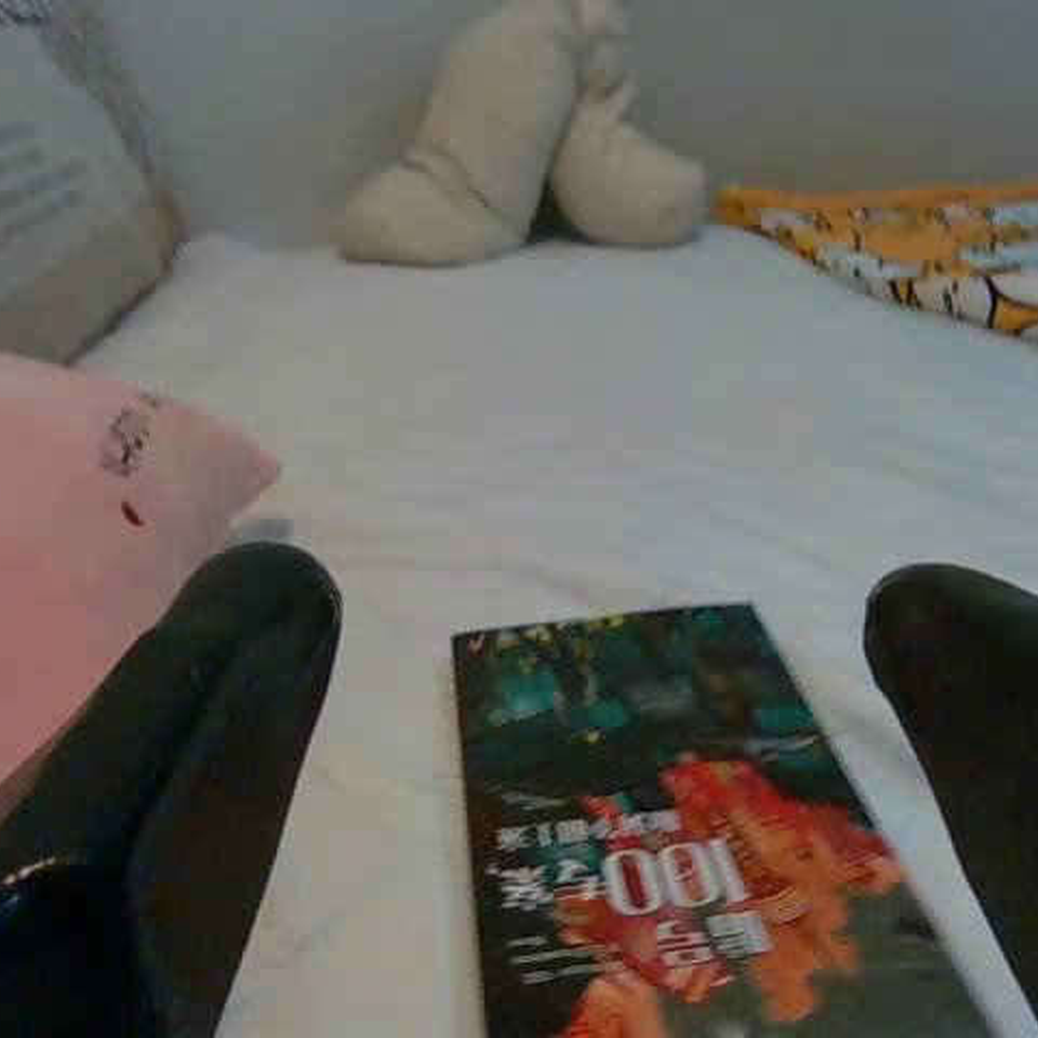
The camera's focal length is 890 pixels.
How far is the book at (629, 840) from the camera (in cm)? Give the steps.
Physical size: about 14.1 cm
Endpoints: (470, 855), (872, 819)
Size in the image = sqrt((872 - 470)^2 + (855 - 819)^2) = 404 px
Distance = focal length * physical size / size in the image = 890 * 14.1 / 404 = 31.1 cm
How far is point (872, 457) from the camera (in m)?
0.584
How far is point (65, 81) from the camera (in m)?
0.849
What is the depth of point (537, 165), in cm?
107.6
